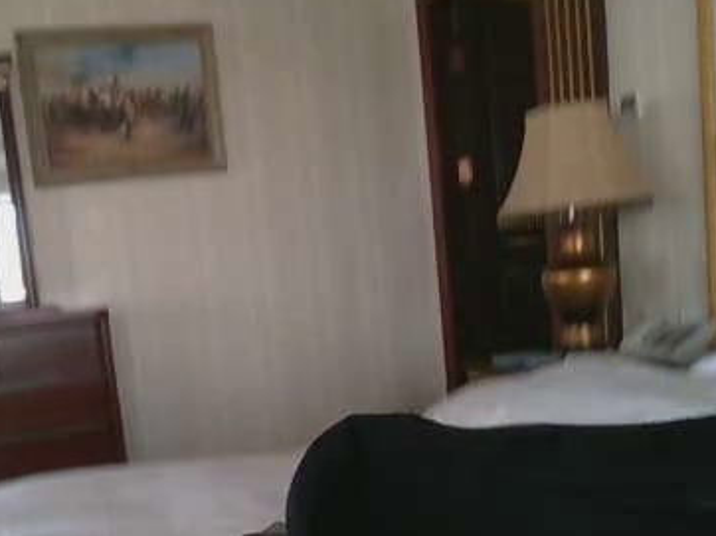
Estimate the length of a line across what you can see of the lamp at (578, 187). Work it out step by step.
Physical size ≈ 60.2 cm
Opposite edges: (550, 302), (600, 99)
Apparent size = √((600 − 550)² + (302 − 99)²) = 209 px
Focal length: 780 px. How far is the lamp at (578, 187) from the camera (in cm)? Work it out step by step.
Depth = focal length × physical size ÷ apparent size = 780 × 60.2 ÷ 209 = 224.7 cm
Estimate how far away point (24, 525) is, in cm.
108.2
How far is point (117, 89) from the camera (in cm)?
319.7
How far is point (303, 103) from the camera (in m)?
3.421
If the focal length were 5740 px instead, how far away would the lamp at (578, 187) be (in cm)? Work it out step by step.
Depth = focal length × physical size ÷ apparent size = 5740 × 60.2 ÷ 209 = 1653.3 cm
